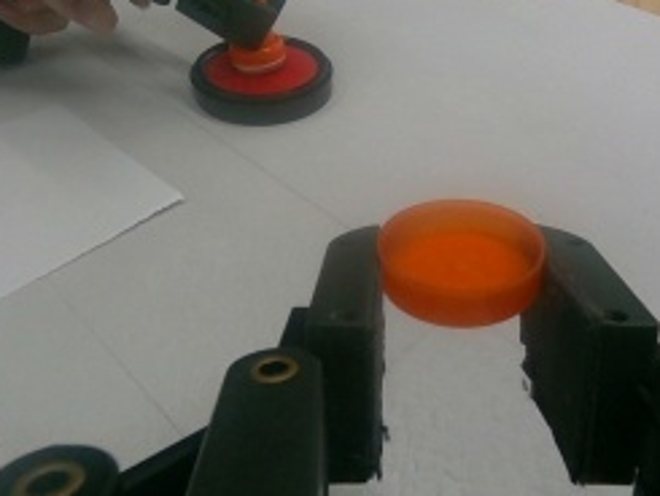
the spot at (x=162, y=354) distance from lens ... 19 cm.
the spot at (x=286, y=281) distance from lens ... 21 cm.
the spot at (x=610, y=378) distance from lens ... 7 cm.
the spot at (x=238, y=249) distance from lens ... 22 cm.
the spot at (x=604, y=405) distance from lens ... 7 cm.
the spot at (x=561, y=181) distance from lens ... 24 cm.
